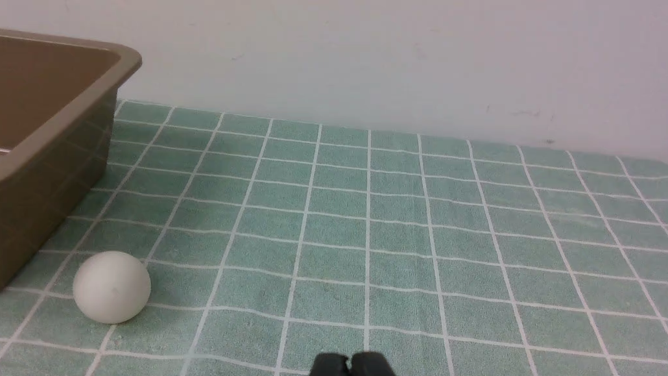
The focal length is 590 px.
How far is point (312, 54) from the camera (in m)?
0.556
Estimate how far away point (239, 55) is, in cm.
56.5
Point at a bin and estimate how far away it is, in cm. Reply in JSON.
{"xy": [0, 176], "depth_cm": 28.5}
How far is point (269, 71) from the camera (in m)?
0.571
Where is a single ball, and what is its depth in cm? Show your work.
Location: (112, 288)
Opposite edges: (111, 250), (111, 324)
Span in pixels = 324 - 250 = 74 px
Physical span ~ 4.1 cm
Depth = focal length * physical span / span in pixels = 590 * 4.1 / 74 = 32.7 cm
